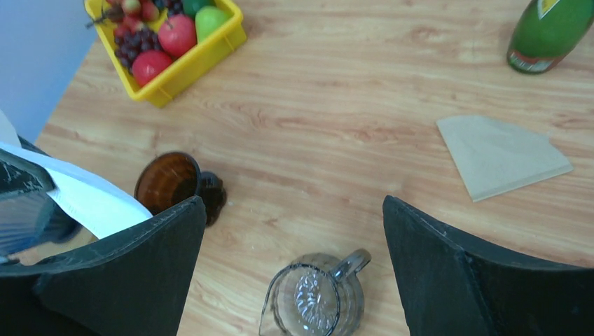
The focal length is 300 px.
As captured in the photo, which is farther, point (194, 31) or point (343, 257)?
point (194, 31)

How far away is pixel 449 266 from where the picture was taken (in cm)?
8.4

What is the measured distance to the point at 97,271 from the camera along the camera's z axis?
6.8 cm

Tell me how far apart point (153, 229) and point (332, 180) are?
0.35 m

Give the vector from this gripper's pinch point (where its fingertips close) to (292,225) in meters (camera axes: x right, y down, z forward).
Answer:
(0.004, 0.065, 0.274)

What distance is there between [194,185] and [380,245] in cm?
28.4

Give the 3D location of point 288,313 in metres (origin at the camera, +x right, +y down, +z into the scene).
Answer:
(-0.005, 0.149, 0.302)

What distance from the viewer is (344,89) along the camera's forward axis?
18.75 inches

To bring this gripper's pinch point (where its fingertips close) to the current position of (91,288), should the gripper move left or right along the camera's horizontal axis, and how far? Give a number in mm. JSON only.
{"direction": "left", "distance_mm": 40}

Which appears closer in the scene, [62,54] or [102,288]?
[102,288]

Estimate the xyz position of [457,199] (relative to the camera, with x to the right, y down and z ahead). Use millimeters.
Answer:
(205, 41, 375)

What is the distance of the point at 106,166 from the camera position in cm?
56.4

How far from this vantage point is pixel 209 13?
528 millimetres

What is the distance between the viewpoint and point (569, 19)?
31.7 cm

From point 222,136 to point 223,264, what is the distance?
0.691 feet

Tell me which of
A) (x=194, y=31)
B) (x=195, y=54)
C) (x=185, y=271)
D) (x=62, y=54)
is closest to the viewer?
(x=185, y=271)

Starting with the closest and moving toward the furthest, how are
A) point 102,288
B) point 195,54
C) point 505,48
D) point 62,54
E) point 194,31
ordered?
point 102,288 → point 505,48 → point 195,54 → point 194,31 → point 62,54

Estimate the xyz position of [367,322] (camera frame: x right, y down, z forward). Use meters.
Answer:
(0.087, 0.186, 0.355)

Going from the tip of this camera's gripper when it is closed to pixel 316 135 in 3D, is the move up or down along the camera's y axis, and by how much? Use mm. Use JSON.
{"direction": "up", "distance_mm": 65}

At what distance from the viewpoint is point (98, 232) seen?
151mm

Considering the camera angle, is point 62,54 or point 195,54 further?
point 62,54

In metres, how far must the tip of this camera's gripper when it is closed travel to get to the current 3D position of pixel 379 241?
0.27

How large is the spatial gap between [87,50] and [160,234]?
2.865ft

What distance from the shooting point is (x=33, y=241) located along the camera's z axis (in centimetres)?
31.9

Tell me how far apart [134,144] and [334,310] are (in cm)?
47.4

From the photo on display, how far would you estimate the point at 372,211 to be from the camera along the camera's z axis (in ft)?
1.31

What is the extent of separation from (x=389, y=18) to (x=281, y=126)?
0.26 metres
